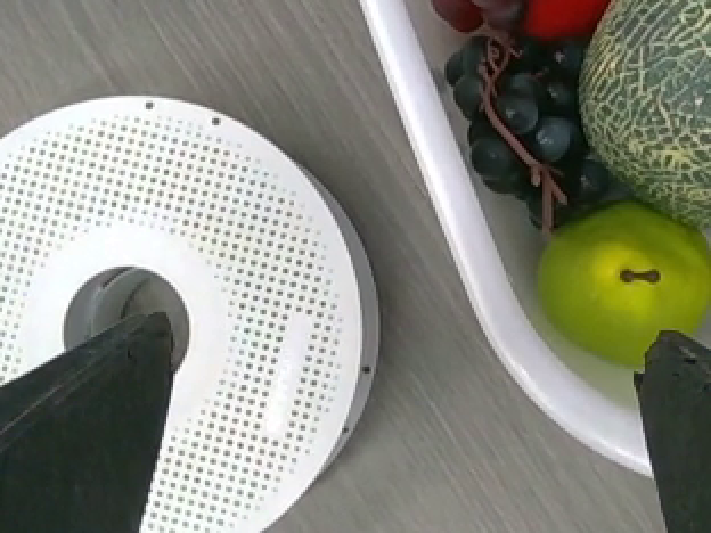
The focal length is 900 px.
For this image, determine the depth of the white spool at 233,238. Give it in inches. 14.7 inches
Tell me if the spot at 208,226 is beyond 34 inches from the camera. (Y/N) N
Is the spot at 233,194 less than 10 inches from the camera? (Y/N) N
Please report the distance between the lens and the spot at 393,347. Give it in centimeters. 43.0 centimeters
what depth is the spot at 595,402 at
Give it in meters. 0.274 meters
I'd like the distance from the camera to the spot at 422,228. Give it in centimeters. 43.0 centimeters
